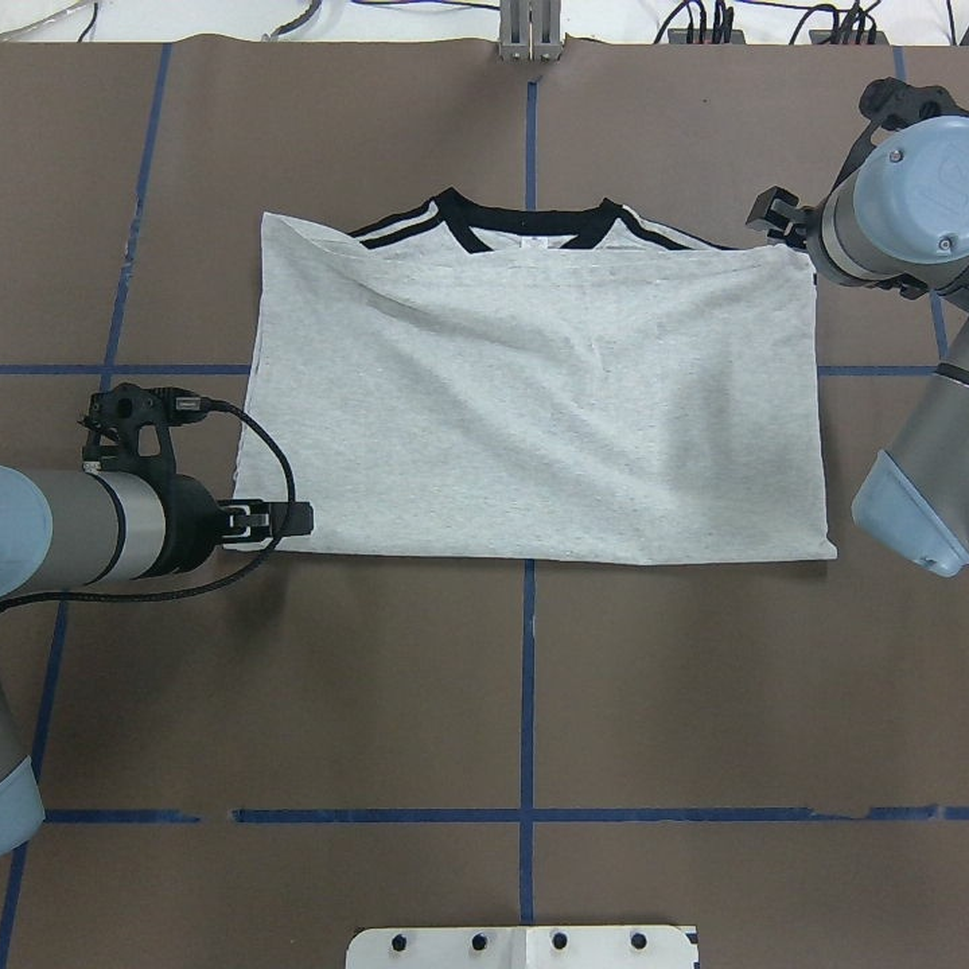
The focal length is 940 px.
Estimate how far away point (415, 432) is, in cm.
86.8
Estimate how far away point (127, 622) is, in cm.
80.8
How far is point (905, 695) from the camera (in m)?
0.79
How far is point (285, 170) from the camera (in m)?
0.98
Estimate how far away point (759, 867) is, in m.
0.74
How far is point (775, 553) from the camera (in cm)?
82.2
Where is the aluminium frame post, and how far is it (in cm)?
(528, 30), 99.1 cm
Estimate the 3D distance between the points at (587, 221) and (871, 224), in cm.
44.8
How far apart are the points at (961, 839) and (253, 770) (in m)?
0.57
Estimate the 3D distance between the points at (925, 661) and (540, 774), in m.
0.34
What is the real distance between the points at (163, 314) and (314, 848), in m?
0.52
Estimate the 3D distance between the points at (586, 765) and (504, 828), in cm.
8.2
